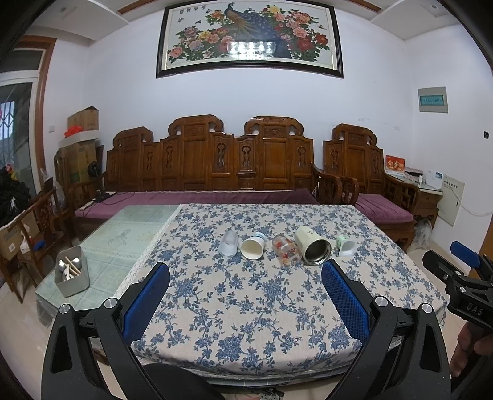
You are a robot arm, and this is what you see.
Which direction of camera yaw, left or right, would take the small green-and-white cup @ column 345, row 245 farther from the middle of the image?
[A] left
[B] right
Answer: [A]
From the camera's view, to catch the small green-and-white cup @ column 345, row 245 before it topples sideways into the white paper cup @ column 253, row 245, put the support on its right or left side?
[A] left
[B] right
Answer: [A]
